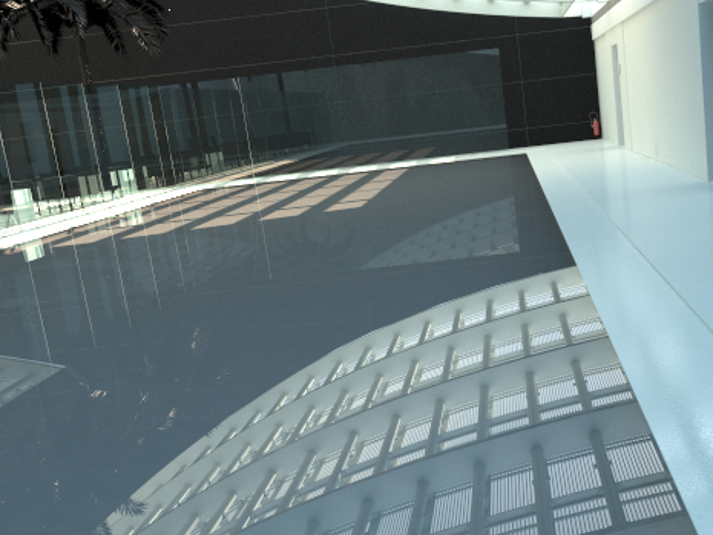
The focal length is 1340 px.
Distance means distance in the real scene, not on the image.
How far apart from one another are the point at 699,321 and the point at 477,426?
94.3 inches

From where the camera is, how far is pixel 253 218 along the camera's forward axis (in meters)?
22.7

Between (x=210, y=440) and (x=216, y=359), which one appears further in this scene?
(x=216, y=359)

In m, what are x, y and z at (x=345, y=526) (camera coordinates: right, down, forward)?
(-0.05, 0.93, 4.80)

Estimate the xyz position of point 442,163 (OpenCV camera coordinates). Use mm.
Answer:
(2259, -2624, 35928)

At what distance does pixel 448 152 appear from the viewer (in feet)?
125

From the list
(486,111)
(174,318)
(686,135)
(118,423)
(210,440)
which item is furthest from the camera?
(486,111)

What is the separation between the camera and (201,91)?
38646 mm

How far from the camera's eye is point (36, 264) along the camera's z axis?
61.0 feet

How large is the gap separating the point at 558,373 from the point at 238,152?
32.1m

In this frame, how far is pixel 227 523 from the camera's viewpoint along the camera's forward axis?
16.6 feet

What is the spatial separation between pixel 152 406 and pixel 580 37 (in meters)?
32.7

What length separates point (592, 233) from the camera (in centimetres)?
1378

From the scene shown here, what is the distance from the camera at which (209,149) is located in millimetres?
38806

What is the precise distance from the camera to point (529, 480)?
5075mm

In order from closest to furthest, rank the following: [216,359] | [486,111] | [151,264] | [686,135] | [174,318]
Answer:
[216,359] → [174,318] → [151,264] → [686,135] → [486,111]

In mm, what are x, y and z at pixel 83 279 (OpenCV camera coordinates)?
(-3004, 189, 15635)

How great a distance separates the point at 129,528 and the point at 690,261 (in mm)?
6462

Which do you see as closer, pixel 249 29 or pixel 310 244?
pixel 310 244

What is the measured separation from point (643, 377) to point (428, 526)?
233cm

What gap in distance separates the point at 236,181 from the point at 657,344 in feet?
103

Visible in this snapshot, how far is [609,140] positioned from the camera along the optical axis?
1434 inches

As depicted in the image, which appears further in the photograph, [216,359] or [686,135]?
[686,135]
